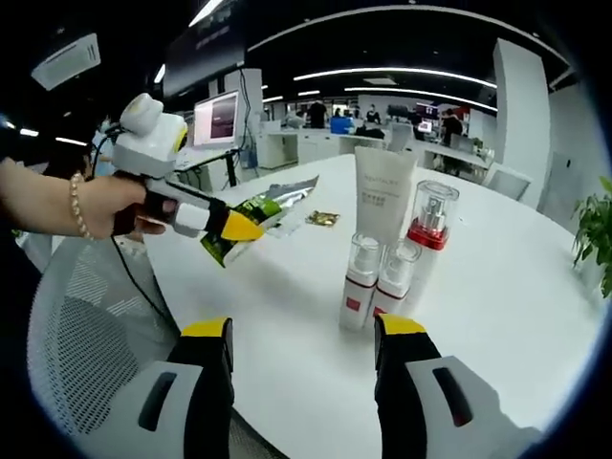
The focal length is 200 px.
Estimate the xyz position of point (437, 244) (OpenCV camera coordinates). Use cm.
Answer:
(11.4, 1.2, 14.4)

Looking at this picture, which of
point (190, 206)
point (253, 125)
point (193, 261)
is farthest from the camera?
point (253, 125)

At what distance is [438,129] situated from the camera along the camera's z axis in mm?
3357

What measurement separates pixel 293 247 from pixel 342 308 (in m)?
0.182

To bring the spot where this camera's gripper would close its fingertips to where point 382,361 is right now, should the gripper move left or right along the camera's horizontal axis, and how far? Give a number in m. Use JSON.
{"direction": "right", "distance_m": 0.026}

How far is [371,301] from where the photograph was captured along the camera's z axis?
7.03 inches

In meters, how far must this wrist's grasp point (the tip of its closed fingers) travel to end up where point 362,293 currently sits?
0.064

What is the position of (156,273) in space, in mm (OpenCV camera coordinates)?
(-275, 82, 303)

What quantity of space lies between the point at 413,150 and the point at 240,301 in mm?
2382

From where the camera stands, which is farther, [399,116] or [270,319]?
[399,116]

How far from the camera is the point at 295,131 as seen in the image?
10.376 feet

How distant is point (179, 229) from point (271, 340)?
0.512 ft

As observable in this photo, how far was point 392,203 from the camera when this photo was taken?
17.4cm

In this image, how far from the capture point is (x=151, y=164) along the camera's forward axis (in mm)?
136

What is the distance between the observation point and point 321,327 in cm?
22.1

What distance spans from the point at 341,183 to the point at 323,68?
4.777 m

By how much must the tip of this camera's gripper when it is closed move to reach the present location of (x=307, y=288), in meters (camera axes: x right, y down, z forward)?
(-0.005, 0.026, 0.151)

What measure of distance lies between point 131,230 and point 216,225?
116 millimetres

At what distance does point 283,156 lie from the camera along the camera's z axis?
12.104 ft

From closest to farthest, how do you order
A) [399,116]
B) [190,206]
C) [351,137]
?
[190,206] < [351,137] < [399,116]

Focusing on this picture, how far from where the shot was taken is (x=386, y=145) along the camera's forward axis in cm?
213.6

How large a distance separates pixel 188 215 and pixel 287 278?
17.7 centimetres

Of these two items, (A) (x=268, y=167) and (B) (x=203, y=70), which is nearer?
(B) (x=203, y=70)

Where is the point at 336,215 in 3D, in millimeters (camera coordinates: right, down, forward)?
(77, -35, 466)

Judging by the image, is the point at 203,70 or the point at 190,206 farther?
the point at 203,70

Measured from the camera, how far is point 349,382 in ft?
0.516

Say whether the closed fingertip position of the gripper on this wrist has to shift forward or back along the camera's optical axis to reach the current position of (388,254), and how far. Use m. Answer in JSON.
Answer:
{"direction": "forward", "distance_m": 0.027}
